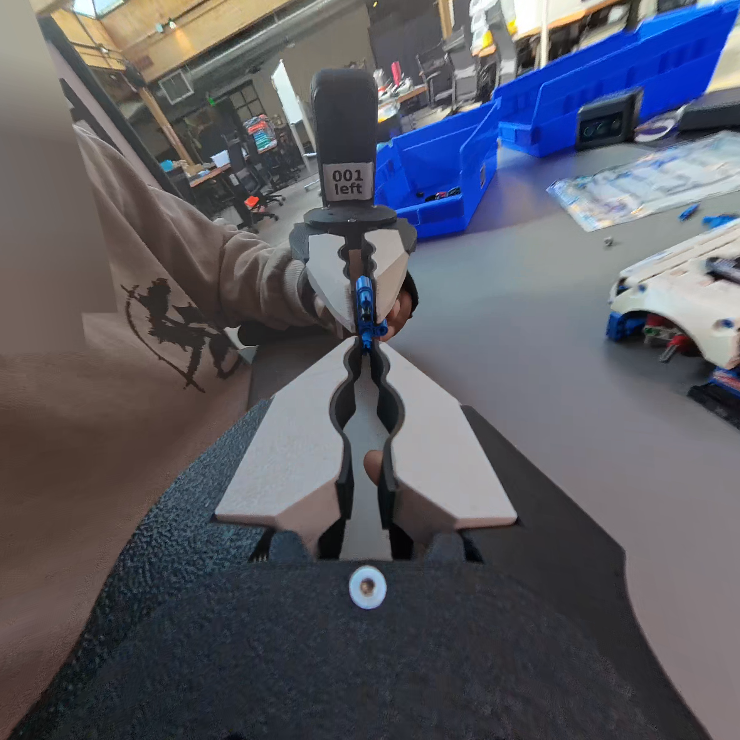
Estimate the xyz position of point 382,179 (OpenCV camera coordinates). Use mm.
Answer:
(24, -369, 600)

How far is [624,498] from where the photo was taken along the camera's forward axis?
15.8 cm

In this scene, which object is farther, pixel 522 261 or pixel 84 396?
pixel 522 261

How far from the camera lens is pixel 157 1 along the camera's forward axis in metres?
4.90

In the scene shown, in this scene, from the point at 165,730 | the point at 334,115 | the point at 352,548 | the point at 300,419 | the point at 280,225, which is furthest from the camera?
the point at 280,225

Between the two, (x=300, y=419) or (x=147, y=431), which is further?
(x=147, y=431)

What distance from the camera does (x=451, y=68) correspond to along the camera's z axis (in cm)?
411.7

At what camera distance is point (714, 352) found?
16.2 centimetres

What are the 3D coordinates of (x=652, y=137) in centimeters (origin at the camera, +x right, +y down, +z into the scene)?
(40.6, -33.3, 44.5)

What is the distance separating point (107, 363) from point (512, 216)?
18.97 inches

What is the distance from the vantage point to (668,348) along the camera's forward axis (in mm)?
190

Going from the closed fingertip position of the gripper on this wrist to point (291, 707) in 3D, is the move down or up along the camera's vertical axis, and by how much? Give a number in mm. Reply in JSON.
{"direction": "down", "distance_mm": 56}

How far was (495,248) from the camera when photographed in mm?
383

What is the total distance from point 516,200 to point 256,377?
45.1cm

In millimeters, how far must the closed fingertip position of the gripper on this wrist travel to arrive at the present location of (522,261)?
276

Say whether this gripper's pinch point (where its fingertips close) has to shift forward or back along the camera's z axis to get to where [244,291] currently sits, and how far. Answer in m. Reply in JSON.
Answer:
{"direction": "forward", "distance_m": 0.237}

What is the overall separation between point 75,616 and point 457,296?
0.36m

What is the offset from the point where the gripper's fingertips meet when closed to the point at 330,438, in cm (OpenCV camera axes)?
(-1.0, 3.2, -7.1)

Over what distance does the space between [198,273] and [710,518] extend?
1.522 feet

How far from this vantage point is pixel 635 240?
300 mm

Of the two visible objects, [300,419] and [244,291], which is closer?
[300,419]

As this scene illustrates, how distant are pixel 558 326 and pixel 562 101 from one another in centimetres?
48.6

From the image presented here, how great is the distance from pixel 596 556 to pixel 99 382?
25.8cm

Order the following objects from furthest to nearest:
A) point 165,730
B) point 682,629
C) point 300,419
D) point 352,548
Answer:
point 352,548, point 682,629, point 300,419, point 165,730

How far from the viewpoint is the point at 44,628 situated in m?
0.14

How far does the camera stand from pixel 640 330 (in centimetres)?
22.5

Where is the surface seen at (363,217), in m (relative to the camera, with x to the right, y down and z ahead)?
(-0.005, -0.114, 0.234)
